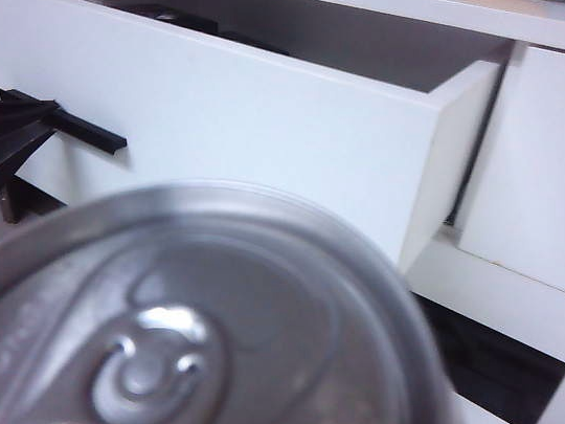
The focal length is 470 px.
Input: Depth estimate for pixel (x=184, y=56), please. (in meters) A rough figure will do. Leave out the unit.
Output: 0.31
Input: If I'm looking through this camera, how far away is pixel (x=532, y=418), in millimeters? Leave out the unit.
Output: 488
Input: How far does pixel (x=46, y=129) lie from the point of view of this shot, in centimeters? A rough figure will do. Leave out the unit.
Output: 40
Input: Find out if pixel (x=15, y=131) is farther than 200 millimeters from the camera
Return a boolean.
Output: True
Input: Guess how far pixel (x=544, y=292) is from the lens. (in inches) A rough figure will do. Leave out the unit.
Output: 17
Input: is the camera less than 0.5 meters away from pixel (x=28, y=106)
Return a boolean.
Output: True
